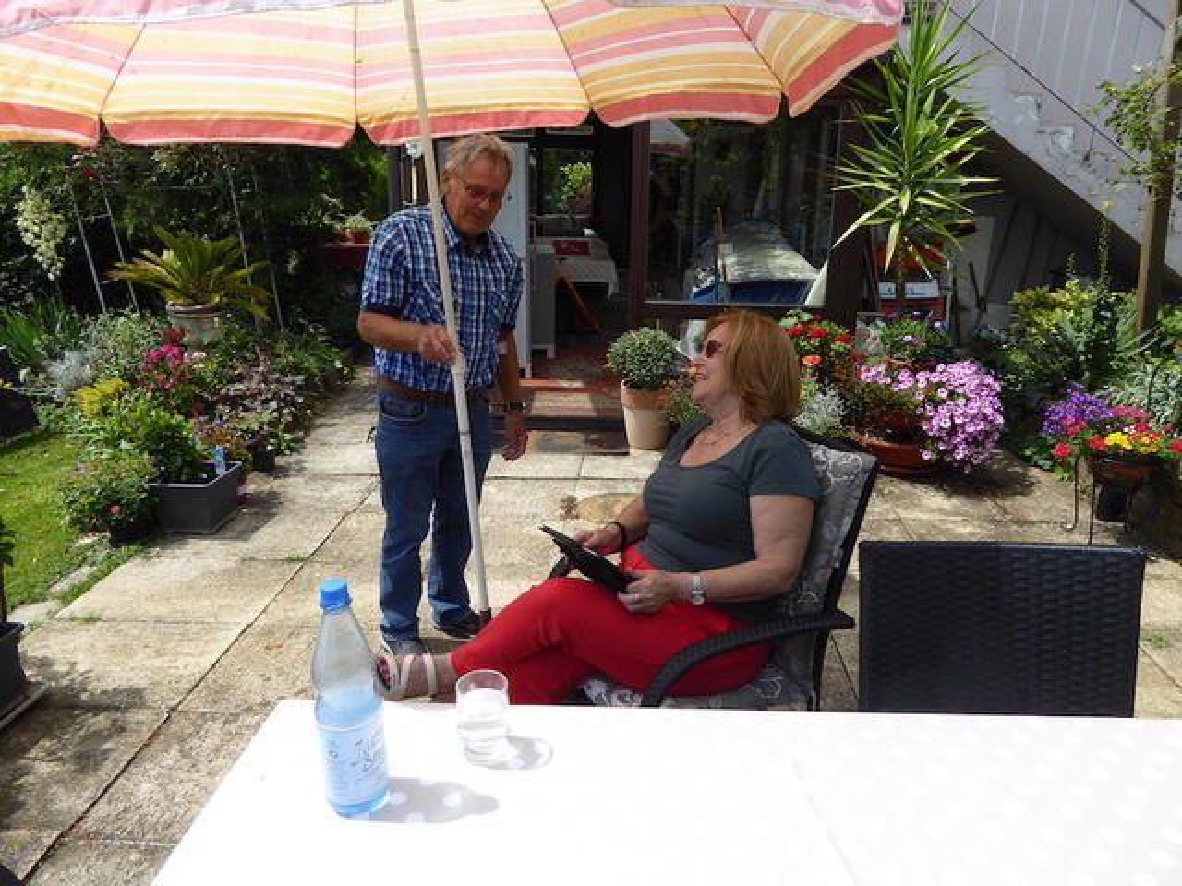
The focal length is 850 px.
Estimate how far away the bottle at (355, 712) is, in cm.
107.9
